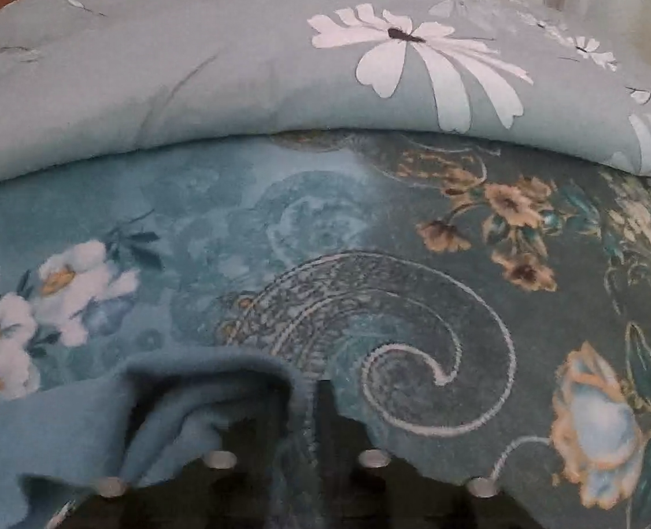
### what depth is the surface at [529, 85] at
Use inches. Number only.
9

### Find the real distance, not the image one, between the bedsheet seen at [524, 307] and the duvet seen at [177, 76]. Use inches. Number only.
12

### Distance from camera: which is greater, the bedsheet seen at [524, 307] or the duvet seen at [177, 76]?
duvet

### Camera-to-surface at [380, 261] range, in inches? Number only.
8

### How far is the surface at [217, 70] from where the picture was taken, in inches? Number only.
10

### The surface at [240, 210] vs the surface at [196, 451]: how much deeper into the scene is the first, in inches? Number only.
3

